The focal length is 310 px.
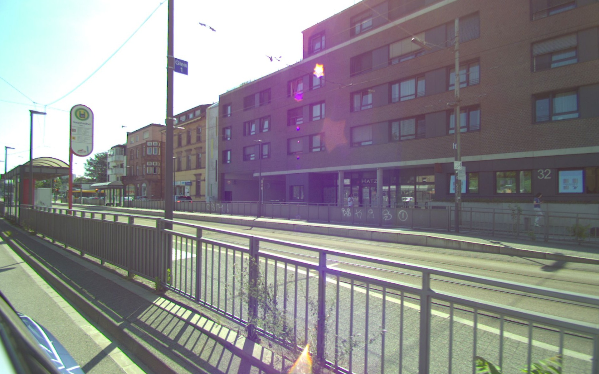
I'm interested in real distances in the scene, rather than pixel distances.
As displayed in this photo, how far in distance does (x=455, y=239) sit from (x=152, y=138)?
5761cm

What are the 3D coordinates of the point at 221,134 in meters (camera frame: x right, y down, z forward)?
(-9.61, -6.47, 40.47)

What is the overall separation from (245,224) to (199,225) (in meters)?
2.75

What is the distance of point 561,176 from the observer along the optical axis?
16935 millimetres

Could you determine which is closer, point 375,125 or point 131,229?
point 131,229

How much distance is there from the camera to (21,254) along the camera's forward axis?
7.33 m

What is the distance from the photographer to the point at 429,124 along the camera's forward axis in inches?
856

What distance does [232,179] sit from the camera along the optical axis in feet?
136

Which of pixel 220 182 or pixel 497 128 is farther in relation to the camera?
pixel 220 182

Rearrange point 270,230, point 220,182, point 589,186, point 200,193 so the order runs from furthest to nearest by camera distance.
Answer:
point 200,193 > point 220,182 > point 589,186 > point 270,230

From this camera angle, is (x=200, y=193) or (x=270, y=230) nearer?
(x=270, y=230)

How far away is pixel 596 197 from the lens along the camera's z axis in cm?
1573

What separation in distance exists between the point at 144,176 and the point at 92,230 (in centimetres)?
5842

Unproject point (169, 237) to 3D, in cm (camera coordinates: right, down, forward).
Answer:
(-491, 195, 1217)

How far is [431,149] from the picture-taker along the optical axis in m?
21.5

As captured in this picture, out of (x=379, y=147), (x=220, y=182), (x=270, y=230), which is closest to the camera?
(x=270, y=230)

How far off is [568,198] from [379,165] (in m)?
11.2

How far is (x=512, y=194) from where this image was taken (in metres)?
18.4

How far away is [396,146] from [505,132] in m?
6.96

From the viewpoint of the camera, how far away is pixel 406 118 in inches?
913

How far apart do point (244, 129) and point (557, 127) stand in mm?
28884

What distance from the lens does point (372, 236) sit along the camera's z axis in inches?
443

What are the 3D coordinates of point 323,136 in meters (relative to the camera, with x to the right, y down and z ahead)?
(2.68, -4.39, 28.74)
